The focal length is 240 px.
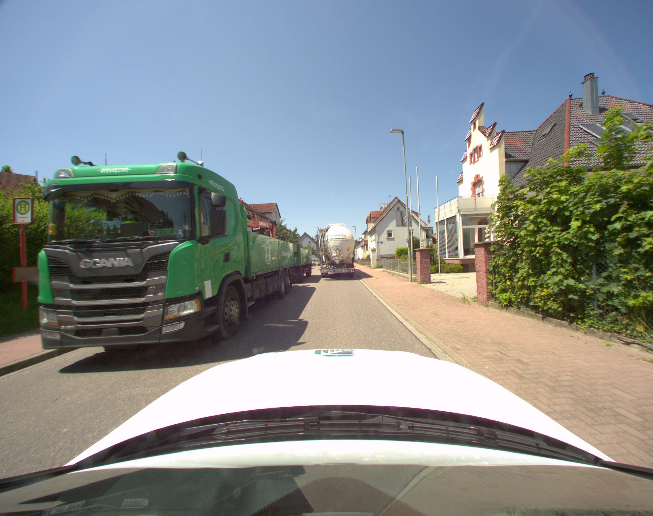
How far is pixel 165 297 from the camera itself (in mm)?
4142

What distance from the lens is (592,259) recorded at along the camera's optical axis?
13.5 ft

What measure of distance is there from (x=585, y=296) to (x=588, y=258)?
70 centimetres

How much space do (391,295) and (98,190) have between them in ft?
28.0

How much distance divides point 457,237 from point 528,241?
14239mm

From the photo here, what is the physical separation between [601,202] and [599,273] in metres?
1.22

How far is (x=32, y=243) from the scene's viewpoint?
5943 millimetres

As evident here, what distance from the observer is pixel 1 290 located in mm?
5797

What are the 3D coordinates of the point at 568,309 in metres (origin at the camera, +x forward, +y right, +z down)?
(4.73, 4.59, 1.00)

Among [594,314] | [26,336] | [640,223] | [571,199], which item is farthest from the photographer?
[26,336]

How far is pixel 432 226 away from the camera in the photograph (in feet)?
162

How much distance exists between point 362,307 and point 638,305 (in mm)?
5322

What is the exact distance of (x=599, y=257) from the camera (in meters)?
4.05

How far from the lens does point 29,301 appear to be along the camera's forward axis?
18.7 ft

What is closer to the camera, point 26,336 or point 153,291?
point 153,291

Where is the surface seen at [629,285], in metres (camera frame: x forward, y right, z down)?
(3.74, 4.58, 0.44)

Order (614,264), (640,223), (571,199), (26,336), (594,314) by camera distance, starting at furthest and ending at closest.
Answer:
(26,336)
(571,199)
(594,314)
(614,264)
(640,223)

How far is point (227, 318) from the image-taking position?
4625 millimetres

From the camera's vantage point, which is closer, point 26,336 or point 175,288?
point 175,288

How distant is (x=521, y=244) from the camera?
17.1ft

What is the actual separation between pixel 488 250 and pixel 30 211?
1132 cm

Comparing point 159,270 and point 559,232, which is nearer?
point 159,270

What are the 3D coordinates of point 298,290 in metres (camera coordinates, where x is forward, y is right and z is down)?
(11.52, -1.53, 1.60)
